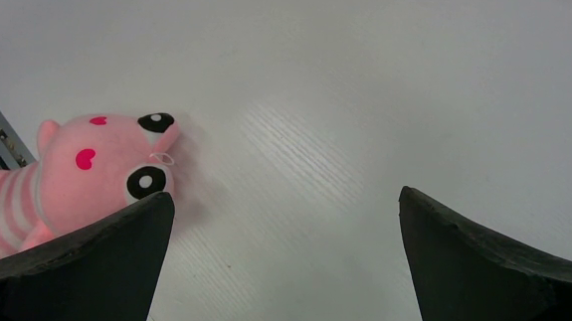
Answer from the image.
Direction check: does moving the striped torso to the pink plush toy mean going left or right in the image?
=> right
Moving the pink plush toy toward the striped torso: up or down, as seen in the picture?
=> down
